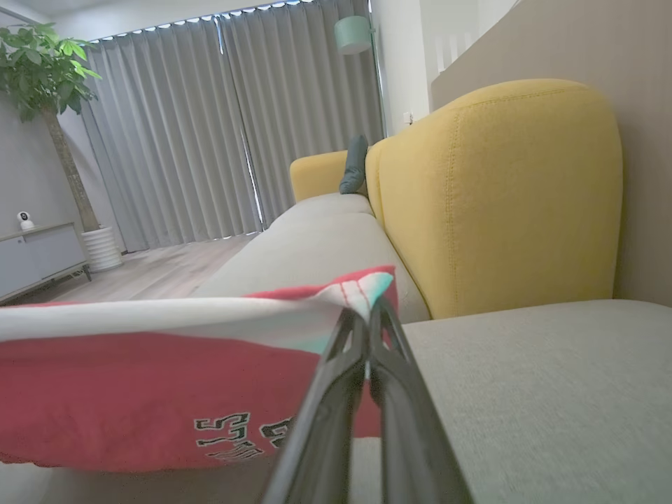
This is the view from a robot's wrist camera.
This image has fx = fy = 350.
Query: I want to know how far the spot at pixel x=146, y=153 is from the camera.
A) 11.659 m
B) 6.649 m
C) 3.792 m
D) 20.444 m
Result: C
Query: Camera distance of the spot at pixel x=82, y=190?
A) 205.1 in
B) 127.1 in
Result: B
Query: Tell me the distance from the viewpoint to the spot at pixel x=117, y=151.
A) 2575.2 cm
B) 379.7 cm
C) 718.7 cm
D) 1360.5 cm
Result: B
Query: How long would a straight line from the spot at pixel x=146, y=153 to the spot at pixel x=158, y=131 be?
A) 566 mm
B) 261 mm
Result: B
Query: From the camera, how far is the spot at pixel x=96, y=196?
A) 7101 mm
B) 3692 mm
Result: B
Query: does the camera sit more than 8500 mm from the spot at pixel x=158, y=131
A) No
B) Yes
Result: A
